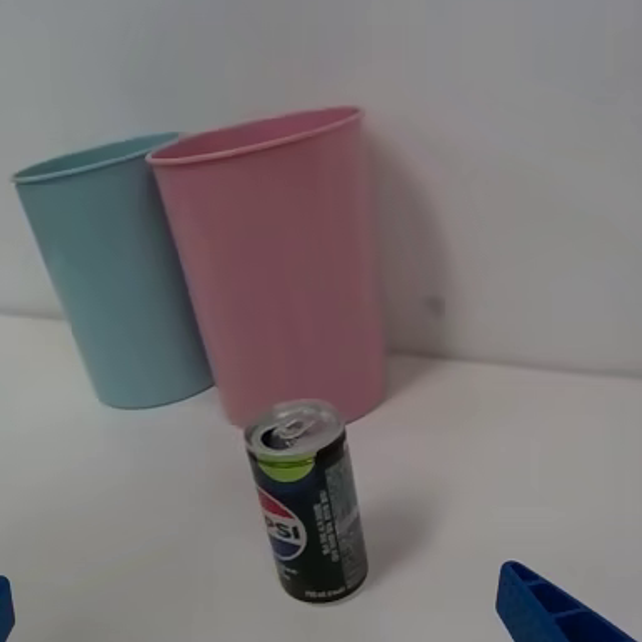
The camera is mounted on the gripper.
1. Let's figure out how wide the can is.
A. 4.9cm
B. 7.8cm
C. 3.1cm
A
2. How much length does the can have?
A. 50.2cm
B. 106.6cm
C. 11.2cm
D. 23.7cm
C
